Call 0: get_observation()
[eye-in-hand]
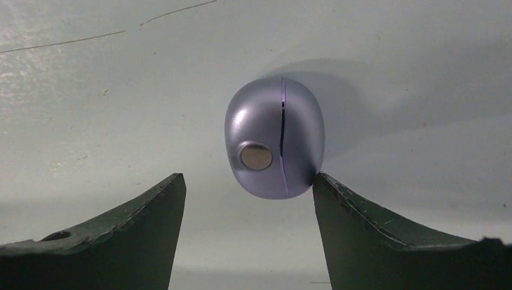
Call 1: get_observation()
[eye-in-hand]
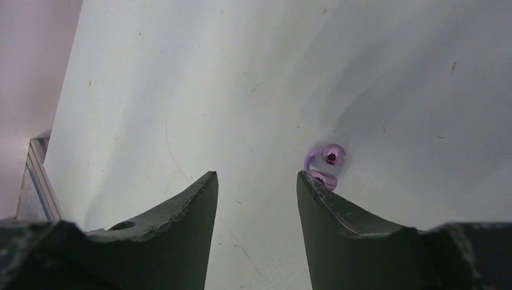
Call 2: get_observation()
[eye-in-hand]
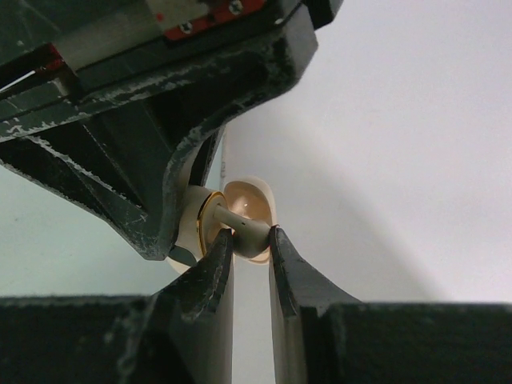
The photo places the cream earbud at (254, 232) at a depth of 0.135 meters.
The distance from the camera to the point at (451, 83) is 0.474 meters.
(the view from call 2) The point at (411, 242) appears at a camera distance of 0.533 meters.
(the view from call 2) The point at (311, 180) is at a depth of 0.599 meters.
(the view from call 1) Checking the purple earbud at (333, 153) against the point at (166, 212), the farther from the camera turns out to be the purple earbud at (333, 153).
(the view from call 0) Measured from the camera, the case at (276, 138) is 0.135 meters away.
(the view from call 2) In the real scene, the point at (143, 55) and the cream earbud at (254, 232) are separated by 0.082 meters, point to point.
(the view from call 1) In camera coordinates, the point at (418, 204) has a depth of 0.134 meters.
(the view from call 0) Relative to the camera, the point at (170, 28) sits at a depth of 0.139 meters.
